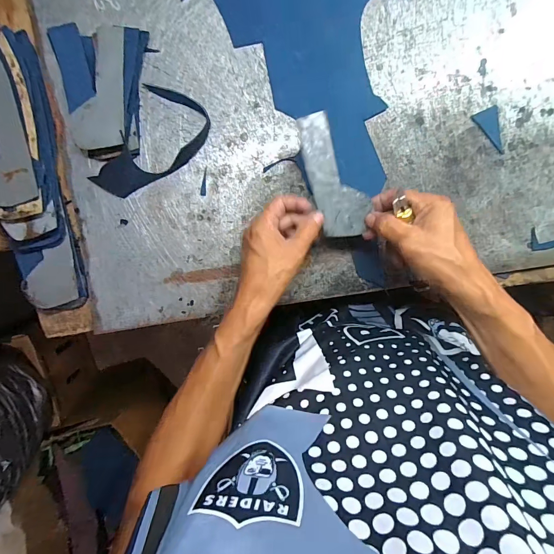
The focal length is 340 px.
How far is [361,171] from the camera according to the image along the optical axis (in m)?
0.412

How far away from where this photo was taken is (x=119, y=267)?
1.411 ft

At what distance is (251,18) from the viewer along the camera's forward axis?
39.5cm

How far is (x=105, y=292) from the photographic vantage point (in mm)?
433

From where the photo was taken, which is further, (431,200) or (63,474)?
(63,474)

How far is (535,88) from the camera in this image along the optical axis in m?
0.401

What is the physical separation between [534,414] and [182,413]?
0.974 feet

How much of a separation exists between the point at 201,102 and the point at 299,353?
32.1 centimetres

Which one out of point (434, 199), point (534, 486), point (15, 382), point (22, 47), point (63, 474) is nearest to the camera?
point (534, 486)

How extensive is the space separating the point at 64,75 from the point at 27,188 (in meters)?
0.140

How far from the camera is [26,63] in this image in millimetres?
391

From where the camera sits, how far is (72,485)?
4.128ft

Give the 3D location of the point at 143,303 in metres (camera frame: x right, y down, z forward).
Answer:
(-0.173, 0.034, 0.437)

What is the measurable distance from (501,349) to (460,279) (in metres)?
0.073

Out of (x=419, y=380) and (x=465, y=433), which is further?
(x=419, y=380)

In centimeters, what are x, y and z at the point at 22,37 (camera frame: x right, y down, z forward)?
(-29.7, -27.9, 39.3)

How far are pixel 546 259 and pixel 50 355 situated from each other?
4.739 ft

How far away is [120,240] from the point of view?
426 millimetres

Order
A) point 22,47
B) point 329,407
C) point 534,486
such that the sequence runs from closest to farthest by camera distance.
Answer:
point 534,486 → point 329,407 → point 22,47

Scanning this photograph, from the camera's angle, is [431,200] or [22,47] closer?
[431,200]

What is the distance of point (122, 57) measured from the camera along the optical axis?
1.289ft

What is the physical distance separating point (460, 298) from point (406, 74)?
27.7cm

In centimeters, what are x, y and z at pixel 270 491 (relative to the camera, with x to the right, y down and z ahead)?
(-0.4, 13.3, 21.0)
